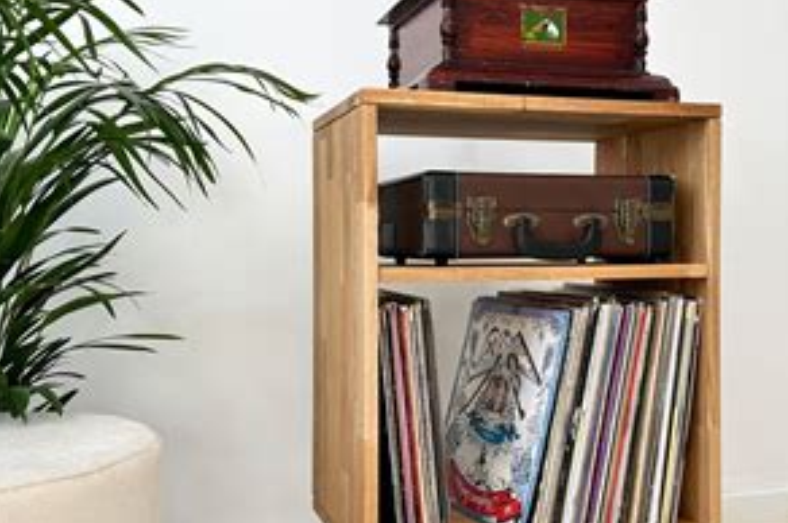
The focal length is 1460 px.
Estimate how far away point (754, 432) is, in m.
2.673
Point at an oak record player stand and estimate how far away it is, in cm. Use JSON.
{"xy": [357, 332], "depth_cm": 178.2}
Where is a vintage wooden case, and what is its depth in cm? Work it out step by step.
Location: (524, 31)
Edges: (381, 20), (646, 39)
Size in the image = √((646 − 381)² + (39 − 20)²) = 266 px
True size ≈ 33.6 cm
Distance = focal length × true size / size in the image = 1460 × 33.6 / 266 = 184.4 cm
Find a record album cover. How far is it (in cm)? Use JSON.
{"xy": [503, 411], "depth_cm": 194.9}
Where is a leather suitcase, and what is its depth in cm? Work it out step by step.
Location: (527, 217)
Edges: (381, 217), (673, 217)
Size in the image = 673 − 381 = 292 px
True size ≈ 36.8 cm
Distance = focal length × true size / size in the image = 1460 × 36.8 / 292 = 184.0 cm
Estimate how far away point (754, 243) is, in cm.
266.1
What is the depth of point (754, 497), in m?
2.647
